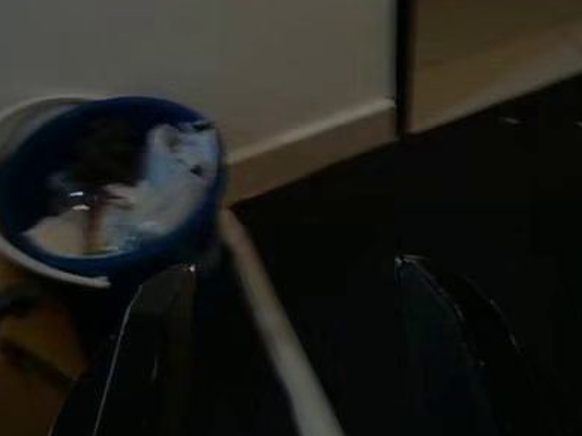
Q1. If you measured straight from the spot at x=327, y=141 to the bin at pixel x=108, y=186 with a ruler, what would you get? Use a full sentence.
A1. As the crow flies, the spot at x=327, y=141 to the bin at pixel x=108, y=186 is 40.3 centimeters.

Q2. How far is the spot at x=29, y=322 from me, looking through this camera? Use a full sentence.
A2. From where the picture was taken, the spot at x=29, y=322 is about 64.0 centimeters away.

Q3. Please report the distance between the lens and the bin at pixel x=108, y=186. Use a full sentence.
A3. The camera sees the bin at pixel x=108, y=186 at a depth of 79.6 centimeters.

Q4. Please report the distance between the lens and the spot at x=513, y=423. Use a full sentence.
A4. The spot at x=513, y=423 has a depth from the camera of 7.3 centimeters.

